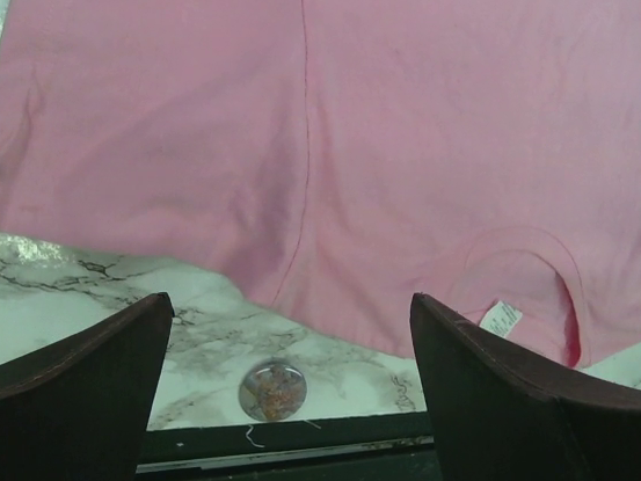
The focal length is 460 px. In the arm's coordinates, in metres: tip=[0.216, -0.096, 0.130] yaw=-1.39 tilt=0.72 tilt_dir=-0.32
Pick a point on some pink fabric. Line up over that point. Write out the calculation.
Pink fabric: at (349, 137)
Spot straight below the gripper: (215, 232)
Offset right in the image ≈ 0.080 m
Offset up in the image ≈ 0.050 m
Image right, in the arm's axes = (cos(yaw), sin(yaw)) = (cos(-1.39), sin(-1.39)) = (0.180, -0.984)
Image up, in the arm's axes = (-sin(yaw), cos(yaw)) = (0.984, 0.180)
Move = offset right · image right + offset up · image up = 0.080 · (0.180, -0.984) + 0.050 · (0.984, 0.180) = (0.064, -0.070) m
New position = tip + move = (0.216, -0.096) + (0.064, -0.070) = (0.280, -0.166) m
Distance to move = √(0.064² + (-0.070)²) = 0.095 m
Lined up before the move (within 0.02 m)? 0.095 ≥ 0.02, so no
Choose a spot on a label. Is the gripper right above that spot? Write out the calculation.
Label: at (499, 321)
Spot straight below the gripper: (215, 232)
Offset right in the image ≈ 0.214 m
Offset up in the image ≈ -0.089 m
Image right, in the arm's axes = (cos(yaw), sin(yaw)) = (cos(-1.39), sin(-1.39)) = (0.180, -0.984)
Image up, in the arm's axes = (-sin(yaw), cos(yaw)) = (0.984, 0.180)
Move = offset right · image right + offset up · image up = 0.214 · (0.180, -0.984) + (-0.089) · (0.984, 0.180) = (-0.049, -0.227) m
New position = tip + move = (0.216, -0.096) + (-0.049, -0.227) = (0.167, -0.323) m
Distance to move = √((-0.049)² + (-0.227)²) = 0.232 m
Lined up (within 0.02 m)? 0.232 ≥ 0.02, so no
